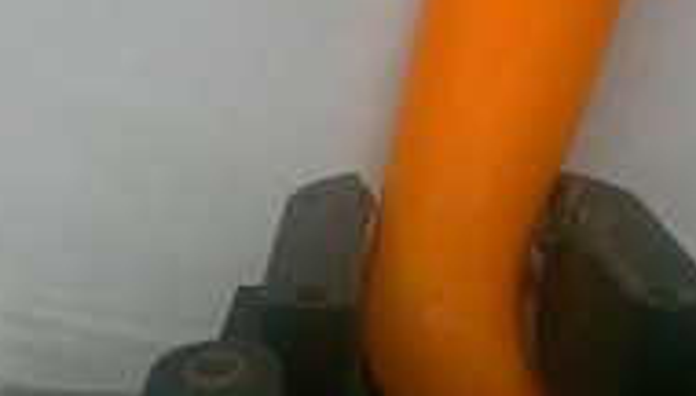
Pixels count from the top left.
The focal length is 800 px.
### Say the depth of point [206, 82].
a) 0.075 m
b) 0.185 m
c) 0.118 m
c) 0.118 m

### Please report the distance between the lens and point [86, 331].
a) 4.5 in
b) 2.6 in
a) 4.5 in

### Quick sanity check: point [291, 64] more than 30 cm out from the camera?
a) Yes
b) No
b) No

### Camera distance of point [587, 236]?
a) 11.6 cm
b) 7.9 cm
b) 7.9 cm

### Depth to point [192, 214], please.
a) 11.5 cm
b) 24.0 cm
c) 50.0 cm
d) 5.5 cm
a) 11.5 cm

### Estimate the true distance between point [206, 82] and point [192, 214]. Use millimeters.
19 mm.

